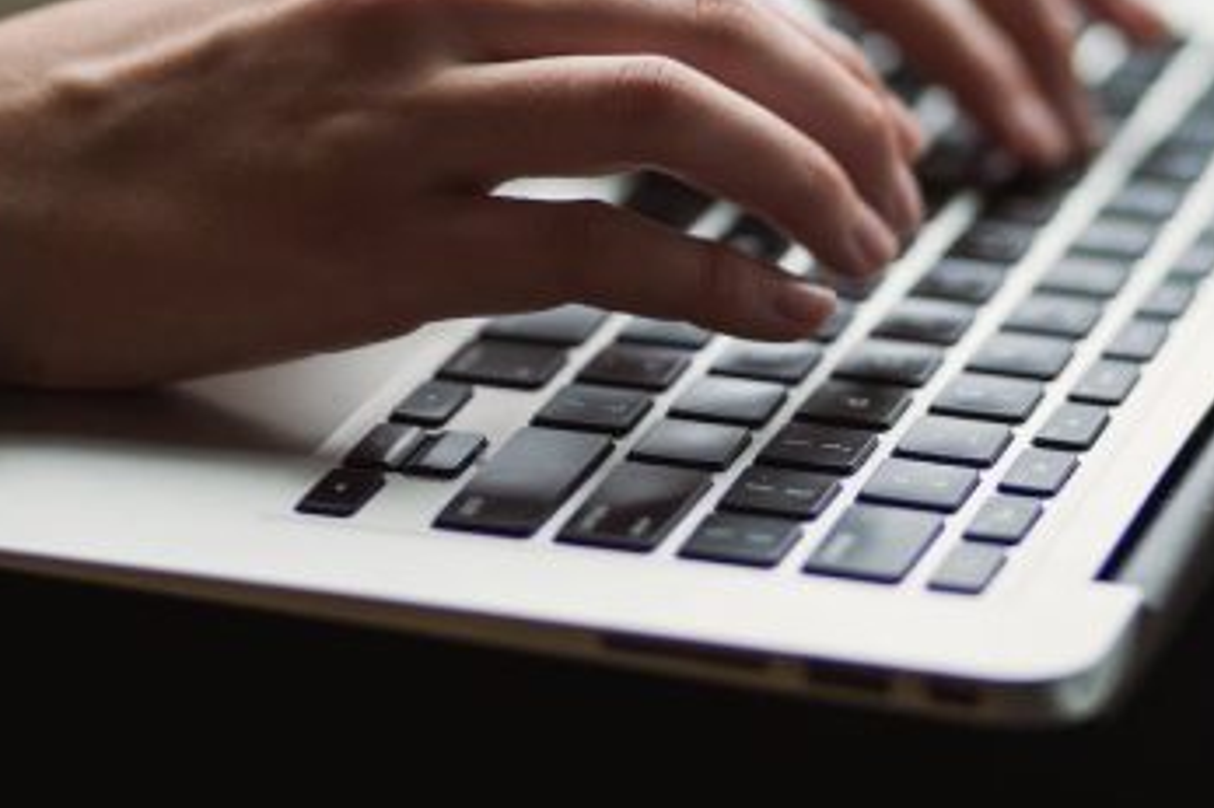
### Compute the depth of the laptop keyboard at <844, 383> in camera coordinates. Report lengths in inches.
Depth: 28.2 inches.

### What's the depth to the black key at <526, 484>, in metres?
Depth: 0.678 metres.

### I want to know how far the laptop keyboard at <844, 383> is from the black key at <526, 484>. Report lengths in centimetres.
Roughly 7.0 centimetres in a straight line.

